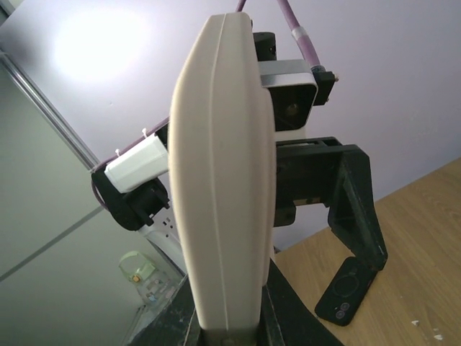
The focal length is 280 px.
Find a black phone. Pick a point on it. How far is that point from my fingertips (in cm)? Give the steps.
Where the fingertips would meet: pixel (233, 271), depth ≈ 9.6 cm
Black phone: pixel (338, 304), depth ≈ 52.1 cm
Ahead = object depth − fingertip depth = 52.1 − 9.6 = 42.5 cm
Right of the fingertips ≈ 19.9 cm
Down from the fingertips ≈ 21.0 cm
Total distance = √(ahead² + right² + down²) = √(42.5² + 19.9² + 21.0²) = 51.4 cm
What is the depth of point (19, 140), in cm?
83.5
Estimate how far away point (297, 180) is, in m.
0.226
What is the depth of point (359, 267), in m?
0.568
